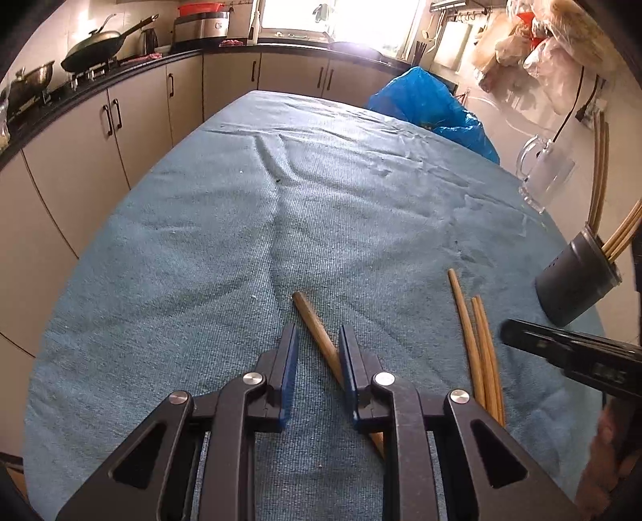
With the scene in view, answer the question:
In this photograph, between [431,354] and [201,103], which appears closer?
[431,354]

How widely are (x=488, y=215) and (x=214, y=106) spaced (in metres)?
1.552

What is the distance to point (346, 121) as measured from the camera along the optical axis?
34.2cm

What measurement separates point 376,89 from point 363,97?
0.088m

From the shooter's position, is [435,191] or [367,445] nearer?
[367,445]

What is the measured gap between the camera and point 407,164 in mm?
285

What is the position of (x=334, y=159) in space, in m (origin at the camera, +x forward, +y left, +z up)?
(0.250, -0.017, 0.119)

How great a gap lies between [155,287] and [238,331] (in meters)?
0.060

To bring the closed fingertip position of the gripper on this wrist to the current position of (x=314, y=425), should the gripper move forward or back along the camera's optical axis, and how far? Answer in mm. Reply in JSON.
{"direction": "back", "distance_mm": 29}

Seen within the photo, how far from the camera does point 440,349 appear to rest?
139 mm

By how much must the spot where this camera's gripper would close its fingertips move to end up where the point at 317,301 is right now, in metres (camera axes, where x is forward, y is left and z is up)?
(0.013, 0.000, 0.015)

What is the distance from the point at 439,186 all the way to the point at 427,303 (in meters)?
0.184

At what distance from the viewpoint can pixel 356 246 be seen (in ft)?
0.580

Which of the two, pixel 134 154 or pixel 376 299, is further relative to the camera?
pixel 134 154

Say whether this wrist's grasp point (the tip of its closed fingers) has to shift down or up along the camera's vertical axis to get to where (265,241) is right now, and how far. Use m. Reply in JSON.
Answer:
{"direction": "up", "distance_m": 0.053}

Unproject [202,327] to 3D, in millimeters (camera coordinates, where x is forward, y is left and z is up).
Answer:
(120, 63, -32)

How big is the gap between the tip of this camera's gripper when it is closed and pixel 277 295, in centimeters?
3.2

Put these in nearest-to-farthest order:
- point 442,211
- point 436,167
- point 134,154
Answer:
point 442,211
point 436,167
point 134,154

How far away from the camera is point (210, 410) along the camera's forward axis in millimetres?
66

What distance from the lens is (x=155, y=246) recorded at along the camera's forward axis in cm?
14.1

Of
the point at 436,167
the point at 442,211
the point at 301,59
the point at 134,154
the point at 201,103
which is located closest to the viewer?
the point at 442,211

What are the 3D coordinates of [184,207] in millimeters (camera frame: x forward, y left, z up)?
(167, 104, 47)

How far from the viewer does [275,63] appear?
0.967m

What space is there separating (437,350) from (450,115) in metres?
0.783

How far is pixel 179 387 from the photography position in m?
0.097

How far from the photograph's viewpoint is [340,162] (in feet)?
0.818

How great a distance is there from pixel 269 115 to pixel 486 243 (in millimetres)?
332
